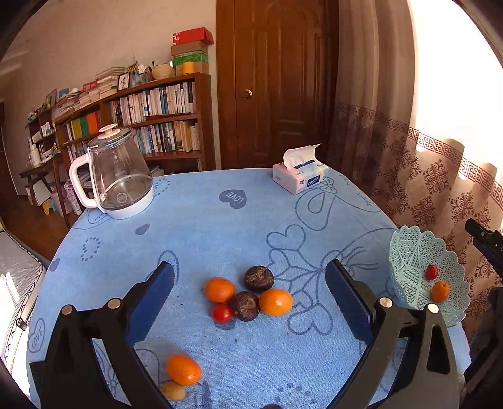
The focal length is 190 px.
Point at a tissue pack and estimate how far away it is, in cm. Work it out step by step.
Pixel: (300, 176)
Opposite edges: (292, 149), (306, 189)
Size in the image = √((306 - 292)² + (189 - 149)²) = 42 px
Real size ≈ 10.5 cm
Distance from the camera = focal length · real size / size in the image = 190 · 10.5 / 42 = 47.5 cm
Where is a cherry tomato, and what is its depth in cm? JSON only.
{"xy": [222, 313], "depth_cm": 21.4}
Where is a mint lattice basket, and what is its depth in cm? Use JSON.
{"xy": [409, 252], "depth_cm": 27.6}
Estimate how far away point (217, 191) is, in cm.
47.3
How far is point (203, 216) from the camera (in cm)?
39.4
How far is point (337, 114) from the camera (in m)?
0.979
